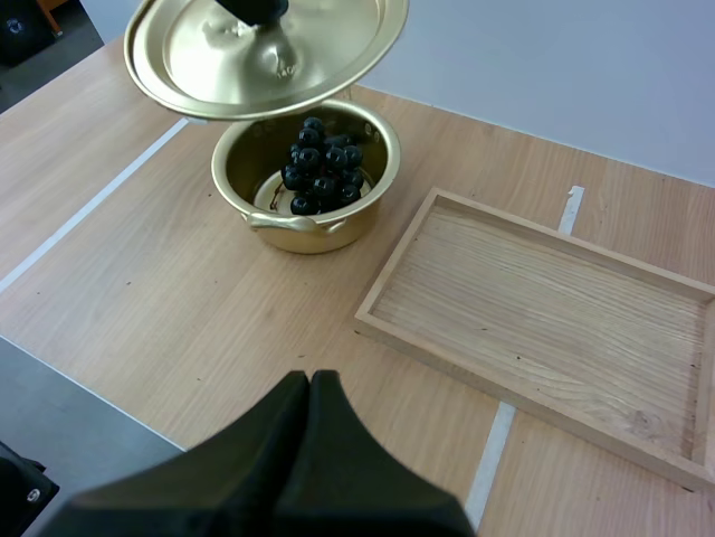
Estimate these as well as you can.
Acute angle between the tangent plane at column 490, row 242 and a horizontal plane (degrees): 1
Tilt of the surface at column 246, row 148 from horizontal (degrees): 83
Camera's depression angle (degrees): 56
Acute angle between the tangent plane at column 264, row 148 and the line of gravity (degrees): 13
